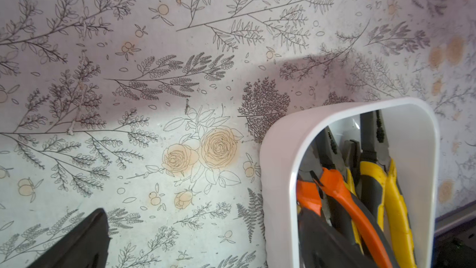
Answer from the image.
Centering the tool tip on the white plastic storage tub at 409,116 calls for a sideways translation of 19.3 centimetres right.
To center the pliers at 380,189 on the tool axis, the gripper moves 16.1 centimetres right and 5.9 centimetres down.
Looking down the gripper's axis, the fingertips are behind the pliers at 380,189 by 6.6 centimetres.
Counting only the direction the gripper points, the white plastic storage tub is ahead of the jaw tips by 10.0 centimetres.
